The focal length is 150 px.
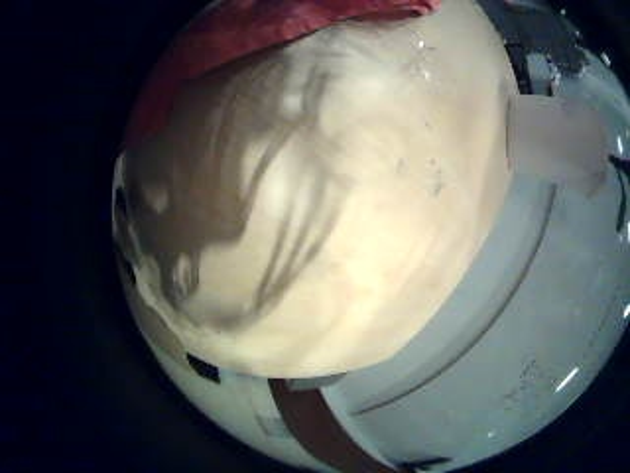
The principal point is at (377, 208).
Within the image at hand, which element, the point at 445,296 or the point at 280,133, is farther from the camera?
the point at 445,296

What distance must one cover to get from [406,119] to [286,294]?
145mm

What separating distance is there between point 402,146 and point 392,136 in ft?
0.03

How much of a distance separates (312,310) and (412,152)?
145 mm

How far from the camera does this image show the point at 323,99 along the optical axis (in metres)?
0.06

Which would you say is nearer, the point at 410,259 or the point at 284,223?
the point at 284,223

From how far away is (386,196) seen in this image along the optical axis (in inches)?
3.94

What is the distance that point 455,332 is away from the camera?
0.52m

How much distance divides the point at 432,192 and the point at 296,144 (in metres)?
0.11

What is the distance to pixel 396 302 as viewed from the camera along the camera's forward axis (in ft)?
0.53

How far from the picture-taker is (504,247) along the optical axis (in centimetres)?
54.0

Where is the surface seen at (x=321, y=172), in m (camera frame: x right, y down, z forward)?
(-0.029, -0.019, 0.073)

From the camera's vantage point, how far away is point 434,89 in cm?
9.0

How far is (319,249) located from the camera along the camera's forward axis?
0.285ft

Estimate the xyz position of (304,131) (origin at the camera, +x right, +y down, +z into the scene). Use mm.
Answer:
(-36, -37, 62)

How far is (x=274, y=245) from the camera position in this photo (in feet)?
0.23

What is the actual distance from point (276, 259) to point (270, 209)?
0.03 metres

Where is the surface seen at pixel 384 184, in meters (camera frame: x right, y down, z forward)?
(0.004, -0.016, 0.096)

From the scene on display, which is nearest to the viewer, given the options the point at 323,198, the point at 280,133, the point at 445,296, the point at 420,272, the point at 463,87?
the point at 280,133

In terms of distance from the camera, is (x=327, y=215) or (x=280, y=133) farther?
(x=327, y=215)

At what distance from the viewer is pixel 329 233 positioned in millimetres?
87

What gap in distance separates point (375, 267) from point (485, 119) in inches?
8.36

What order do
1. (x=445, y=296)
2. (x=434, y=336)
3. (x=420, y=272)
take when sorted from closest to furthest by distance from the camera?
(x=420, y=272), (x=445, y=296), (x=434, y=336)
